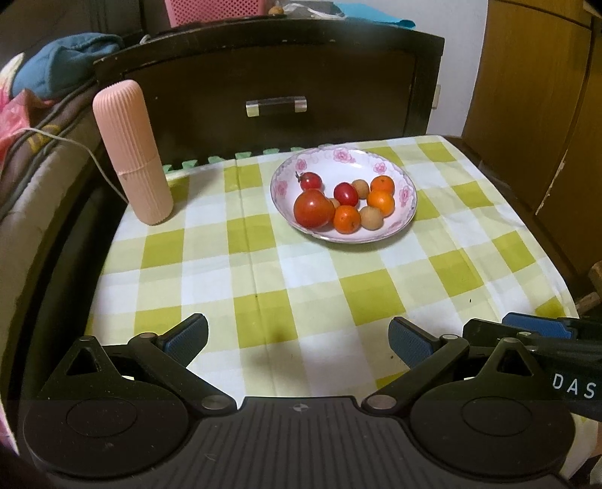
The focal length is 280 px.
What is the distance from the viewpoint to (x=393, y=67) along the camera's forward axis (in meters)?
0.354

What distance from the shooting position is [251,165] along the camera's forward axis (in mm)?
416

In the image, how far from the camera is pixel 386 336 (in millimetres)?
253

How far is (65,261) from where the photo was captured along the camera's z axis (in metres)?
0.249

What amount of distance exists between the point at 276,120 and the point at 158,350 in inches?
15.93

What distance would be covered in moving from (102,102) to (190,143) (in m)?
0.210

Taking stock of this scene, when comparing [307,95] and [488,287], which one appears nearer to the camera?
[488,287]

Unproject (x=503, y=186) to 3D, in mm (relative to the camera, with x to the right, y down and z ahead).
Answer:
(664, -224, 727)

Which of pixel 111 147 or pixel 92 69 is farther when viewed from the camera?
pixel 92 69

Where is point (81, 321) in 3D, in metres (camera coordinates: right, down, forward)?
(-0.248, 0.076, 0.241)

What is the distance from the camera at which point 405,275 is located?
295 mm

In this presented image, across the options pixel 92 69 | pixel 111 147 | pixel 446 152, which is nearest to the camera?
pixel 111 147

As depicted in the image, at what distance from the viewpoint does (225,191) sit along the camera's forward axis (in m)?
0.381

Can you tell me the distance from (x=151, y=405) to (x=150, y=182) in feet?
0.998

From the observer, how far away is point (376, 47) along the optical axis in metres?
0.327

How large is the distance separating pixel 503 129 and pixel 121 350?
1018 mm

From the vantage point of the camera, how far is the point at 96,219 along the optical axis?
0.329 metres

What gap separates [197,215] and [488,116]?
0.952 metres

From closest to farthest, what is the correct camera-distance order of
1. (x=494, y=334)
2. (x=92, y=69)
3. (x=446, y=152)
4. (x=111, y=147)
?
(x=494, y=334) → (x=111, y=147) → (x=92, y=69) → (x=446, y=152)

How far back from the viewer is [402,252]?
314 millimetres

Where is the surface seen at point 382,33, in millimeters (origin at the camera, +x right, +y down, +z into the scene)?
(121, -326, 307)

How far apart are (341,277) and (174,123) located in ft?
1.117

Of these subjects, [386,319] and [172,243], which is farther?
[172,243]
